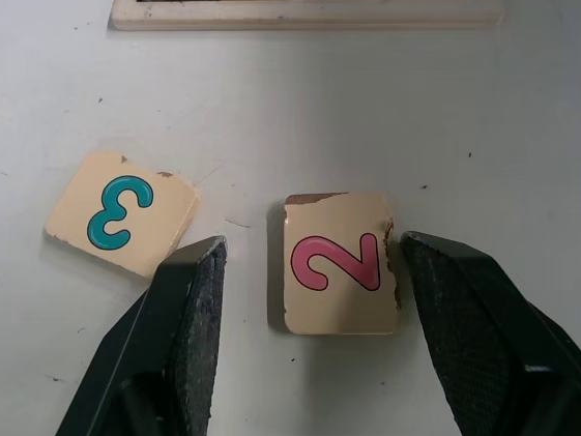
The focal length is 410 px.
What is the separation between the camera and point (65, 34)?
13.3cm

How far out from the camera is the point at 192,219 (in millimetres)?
110

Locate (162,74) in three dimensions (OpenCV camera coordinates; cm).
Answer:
(-4.1, -4.6, 12.7)

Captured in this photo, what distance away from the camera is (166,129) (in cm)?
12.0

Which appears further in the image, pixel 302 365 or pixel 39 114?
pixel 39 114

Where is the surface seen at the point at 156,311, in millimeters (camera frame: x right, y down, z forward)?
(-21, 15, 65)

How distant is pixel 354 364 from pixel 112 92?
106mm

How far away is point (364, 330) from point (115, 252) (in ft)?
0.214

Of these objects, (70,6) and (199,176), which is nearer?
(199,176)

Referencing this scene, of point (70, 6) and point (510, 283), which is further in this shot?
point (70, 6)

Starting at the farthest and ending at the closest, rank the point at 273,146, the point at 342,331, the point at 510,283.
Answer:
1. the point at 273,146
2. the point at 342,331
3. the point at 510,283

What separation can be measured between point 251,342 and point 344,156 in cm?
5.6

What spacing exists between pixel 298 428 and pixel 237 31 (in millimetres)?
118

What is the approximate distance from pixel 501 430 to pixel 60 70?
148mm

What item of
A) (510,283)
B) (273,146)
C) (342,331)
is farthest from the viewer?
(273,146)

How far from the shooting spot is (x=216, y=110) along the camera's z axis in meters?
0.122

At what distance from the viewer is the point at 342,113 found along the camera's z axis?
0.122 metres

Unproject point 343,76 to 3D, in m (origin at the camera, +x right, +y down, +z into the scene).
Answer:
(0.016, -0.044, 0.126)

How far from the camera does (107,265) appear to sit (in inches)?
4.13

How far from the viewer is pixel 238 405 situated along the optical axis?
0.094 m

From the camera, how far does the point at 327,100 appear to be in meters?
0.123

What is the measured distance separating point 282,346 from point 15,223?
0.080 metres

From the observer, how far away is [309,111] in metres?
0.122
